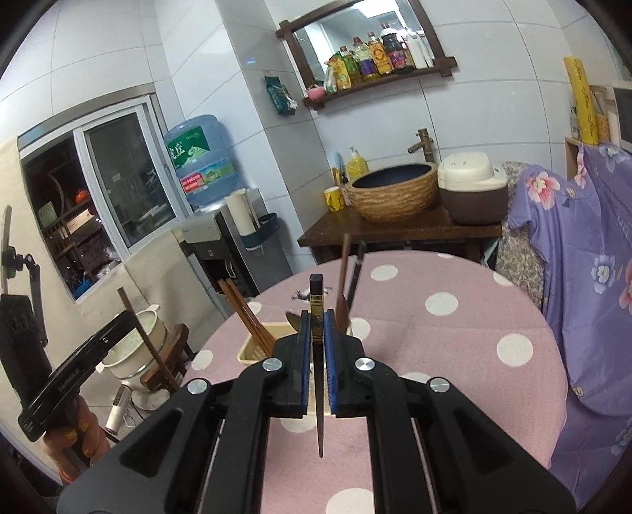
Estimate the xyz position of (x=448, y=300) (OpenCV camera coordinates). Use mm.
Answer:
(271, 93, 443)

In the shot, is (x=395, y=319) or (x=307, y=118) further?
(x=307, y=118)

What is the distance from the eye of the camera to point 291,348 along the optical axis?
0.09 meters

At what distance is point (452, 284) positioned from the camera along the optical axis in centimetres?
47.7

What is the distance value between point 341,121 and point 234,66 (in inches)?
23.65

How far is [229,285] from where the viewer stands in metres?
0.32

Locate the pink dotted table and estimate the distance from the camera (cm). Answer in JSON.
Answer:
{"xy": [454, 348], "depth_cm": 34.3}

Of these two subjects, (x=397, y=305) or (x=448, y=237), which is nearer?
(x=397, y=305)

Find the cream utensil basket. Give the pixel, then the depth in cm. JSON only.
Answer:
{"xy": [257, 348], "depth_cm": 31.8}

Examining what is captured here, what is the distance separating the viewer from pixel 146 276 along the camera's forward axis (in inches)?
35.72

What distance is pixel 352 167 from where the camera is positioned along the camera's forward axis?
113.8 centimetres

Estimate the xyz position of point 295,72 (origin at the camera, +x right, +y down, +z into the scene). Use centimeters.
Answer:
(-11.2, -97.6, 102.4)

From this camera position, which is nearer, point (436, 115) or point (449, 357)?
point (449, 357)

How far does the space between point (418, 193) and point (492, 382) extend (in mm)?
643

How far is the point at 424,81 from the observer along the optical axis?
0.80m

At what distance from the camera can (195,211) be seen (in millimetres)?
1154

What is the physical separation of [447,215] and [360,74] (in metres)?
0.73

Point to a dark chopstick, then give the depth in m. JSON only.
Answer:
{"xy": [358, 273], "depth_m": 0.271}

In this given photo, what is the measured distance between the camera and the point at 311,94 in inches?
38.88

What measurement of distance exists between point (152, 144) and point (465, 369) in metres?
1.43

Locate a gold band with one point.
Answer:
(317, 316)

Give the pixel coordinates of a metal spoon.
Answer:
(293, 319)
